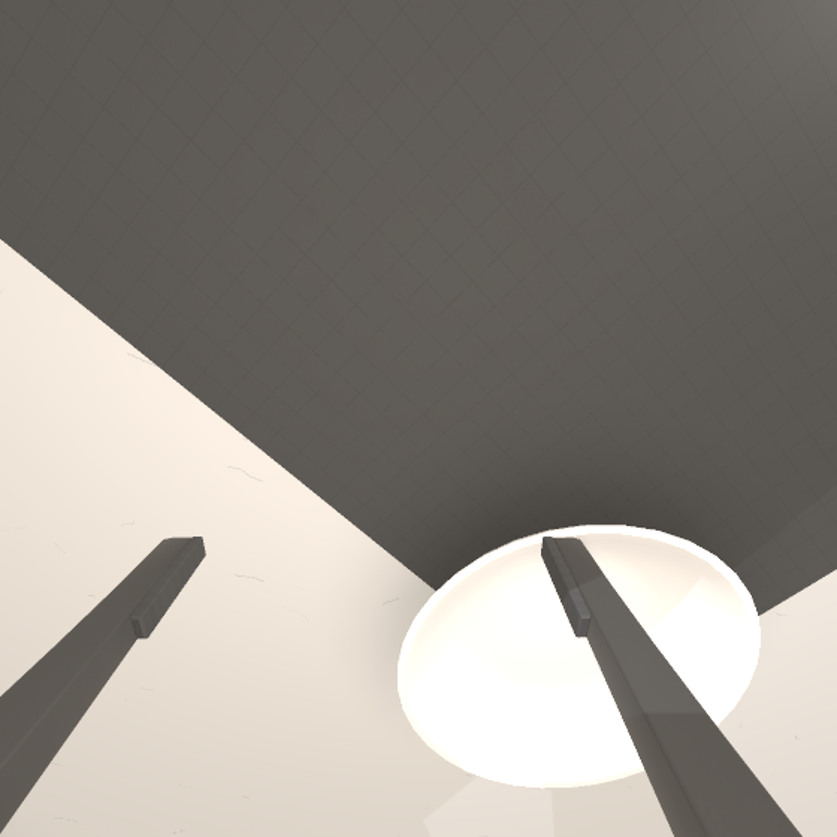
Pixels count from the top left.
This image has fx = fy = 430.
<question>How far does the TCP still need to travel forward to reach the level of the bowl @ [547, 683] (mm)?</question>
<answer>About 37 mm</answer>
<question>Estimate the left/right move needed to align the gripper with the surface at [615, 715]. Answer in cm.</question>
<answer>Right 9.3 cm</answer>
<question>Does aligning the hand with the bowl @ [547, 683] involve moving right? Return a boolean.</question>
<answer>True</answer>
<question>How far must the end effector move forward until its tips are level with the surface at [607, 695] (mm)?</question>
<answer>About 35 mm</answer>
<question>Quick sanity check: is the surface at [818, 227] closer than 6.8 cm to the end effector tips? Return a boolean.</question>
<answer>False</answer>
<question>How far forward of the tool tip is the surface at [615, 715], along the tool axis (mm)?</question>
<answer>About 31 mm</answer>
